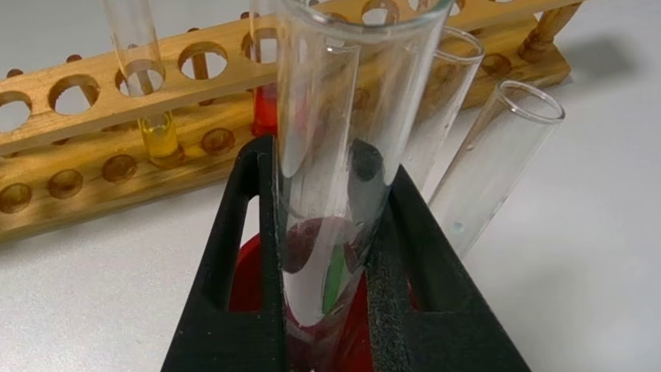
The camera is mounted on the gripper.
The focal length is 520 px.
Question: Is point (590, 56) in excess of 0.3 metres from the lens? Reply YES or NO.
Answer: YES

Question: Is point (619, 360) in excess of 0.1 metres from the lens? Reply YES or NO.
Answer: YES

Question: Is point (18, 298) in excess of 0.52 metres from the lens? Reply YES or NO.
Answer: NO

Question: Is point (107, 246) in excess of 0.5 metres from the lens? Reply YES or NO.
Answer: NO

